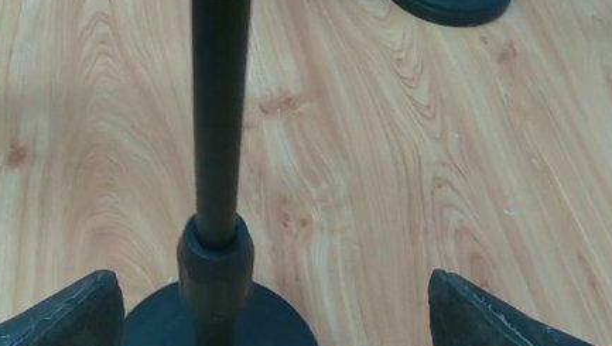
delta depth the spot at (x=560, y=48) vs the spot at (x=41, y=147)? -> Approx. 11.3 centimeters
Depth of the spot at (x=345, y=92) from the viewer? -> Approx. 42.4 centimeters
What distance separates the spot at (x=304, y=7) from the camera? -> Approx. 47.0 centimeters
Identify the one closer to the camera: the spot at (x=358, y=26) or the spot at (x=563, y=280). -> The spot at (x=563, y=280)
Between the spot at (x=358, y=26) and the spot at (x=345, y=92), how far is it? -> Approx. 6.9 centimeters
